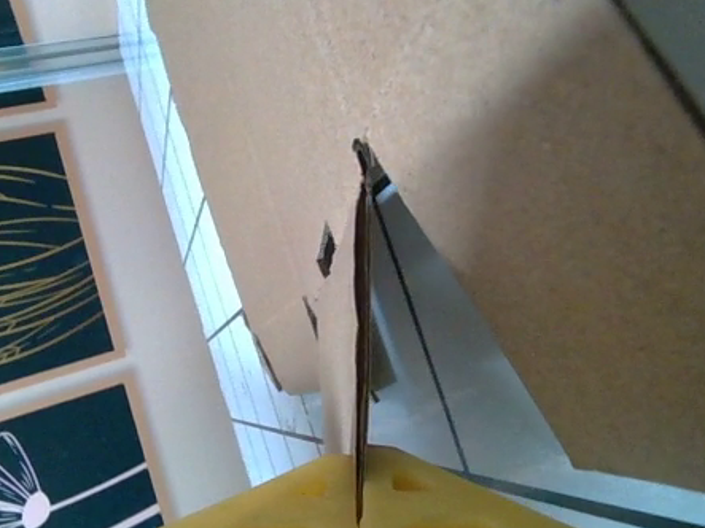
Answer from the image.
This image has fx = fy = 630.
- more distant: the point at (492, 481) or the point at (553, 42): the point at (492, 481)
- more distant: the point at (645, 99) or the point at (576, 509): the point at (576, 509)
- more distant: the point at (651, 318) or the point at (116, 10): the point at (116, 10)
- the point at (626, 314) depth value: 11.6 cm
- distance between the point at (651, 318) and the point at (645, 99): 3.8 cm
